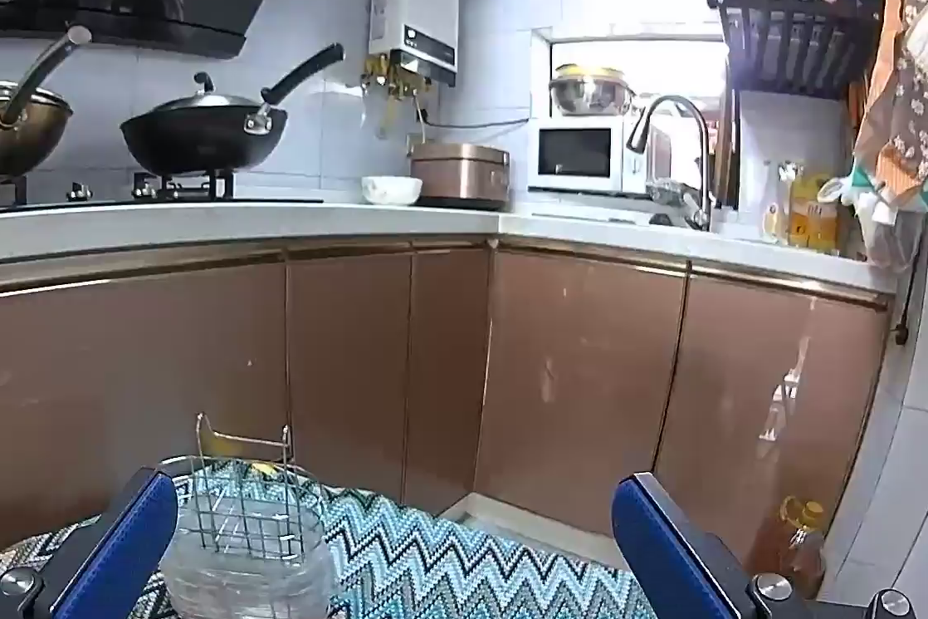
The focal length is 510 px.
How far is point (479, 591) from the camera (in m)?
0.434
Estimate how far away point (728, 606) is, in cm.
6.3
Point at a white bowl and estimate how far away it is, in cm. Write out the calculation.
Pixel: (381, 189)
Opposite edges: (362, 191), (421, 191)
Apparent size = 421 - 362 = 59 px
Physical size ≈ 17.0 cm
Distance = focal length × physical size / apparent size = 510 × 17.0 / 59 = 146.9 cm
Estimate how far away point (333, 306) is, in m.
0.789
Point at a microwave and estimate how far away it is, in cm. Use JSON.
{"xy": [579, 155], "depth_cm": 148.6}
